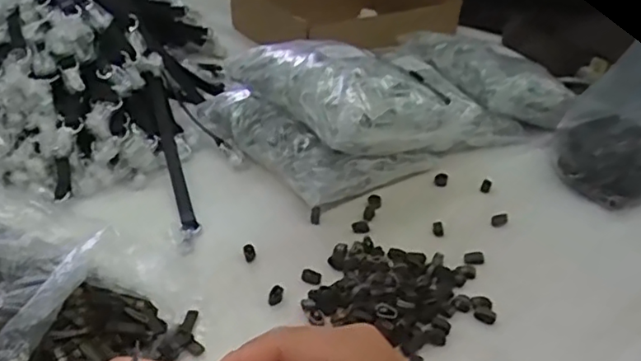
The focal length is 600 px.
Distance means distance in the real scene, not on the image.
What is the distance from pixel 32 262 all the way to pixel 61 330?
64 millimetres

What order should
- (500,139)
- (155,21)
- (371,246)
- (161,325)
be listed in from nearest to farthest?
1. (161,325)
2. (371,246)
3. (500,139)
4. (155,21)

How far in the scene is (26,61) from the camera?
2.247ft

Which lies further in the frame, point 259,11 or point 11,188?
point 259,11

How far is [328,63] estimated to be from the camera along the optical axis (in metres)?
0.66

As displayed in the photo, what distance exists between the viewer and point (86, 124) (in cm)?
68.6

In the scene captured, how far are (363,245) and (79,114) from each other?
363mm

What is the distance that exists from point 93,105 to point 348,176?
1.002 feet

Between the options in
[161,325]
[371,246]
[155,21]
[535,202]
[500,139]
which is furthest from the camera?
[155,21]

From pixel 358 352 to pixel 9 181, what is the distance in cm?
51.6

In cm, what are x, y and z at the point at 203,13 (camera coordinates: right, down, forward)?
(-24.6, -35.2, 127.6)

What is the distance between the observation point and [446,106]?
0.70 metres

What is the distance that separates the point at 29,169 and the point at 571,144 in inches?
23.99

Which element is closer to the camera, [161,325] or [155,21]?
[161,325]

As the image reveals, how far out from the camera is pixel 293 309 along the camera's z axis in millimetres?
538

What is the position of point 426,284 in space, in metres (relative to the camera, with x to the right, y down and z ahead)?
(0.095, 0.094, 0.545)

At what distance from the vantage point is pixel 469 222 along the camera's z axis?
0.64 meters

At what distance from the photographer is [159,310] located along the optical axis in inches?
20.32

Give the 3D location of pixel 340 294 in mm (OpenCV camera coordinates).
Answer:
(18, 102, 539)

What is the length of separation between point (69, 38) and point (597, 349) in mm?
647

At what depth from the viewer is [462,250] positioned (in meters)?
0.61

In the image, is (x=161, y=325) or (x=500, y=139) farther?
(x=500, y=139)

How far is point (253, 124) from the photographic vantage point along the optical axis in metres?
0.73
